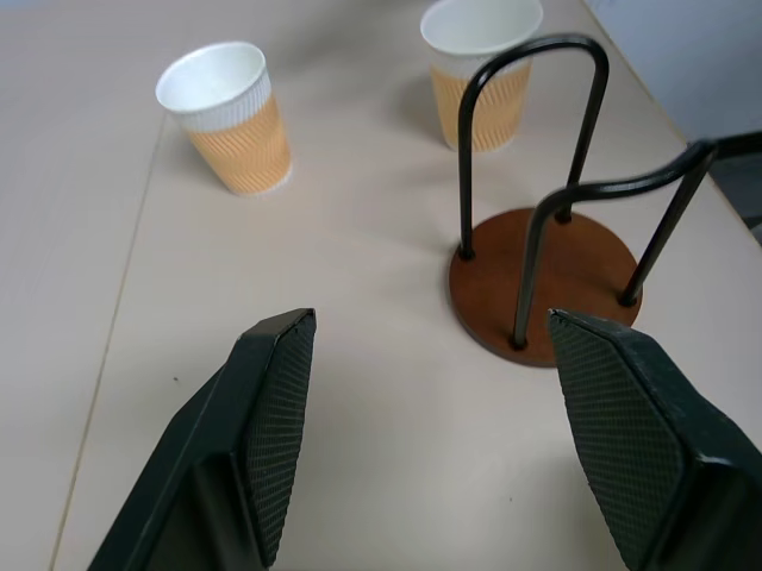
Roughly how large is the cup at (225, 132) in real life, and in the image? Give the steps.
Physical size ≈ 10.4 cm
Opposite edges: (202, 48), (242, 194)
Size in pixels = √((242 − 202)² + (194 − 48)²) = 151 px
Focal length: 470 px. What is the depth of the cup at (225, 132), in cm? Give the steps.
Depth = focal length × physical size ÷ size in pixels = 470 × 10.4 ÷ 151 = 32.4 cm
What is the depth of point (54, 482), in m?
0.26
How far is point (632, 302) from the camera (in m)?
0.24
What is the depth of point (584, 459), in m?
0.09
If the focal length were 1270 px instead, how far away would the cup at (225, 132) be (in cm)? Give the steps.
Depth = focal length × physical size ÷ size in pixels = 1270 × 10.4 ÷ 151 = 87.5 cm
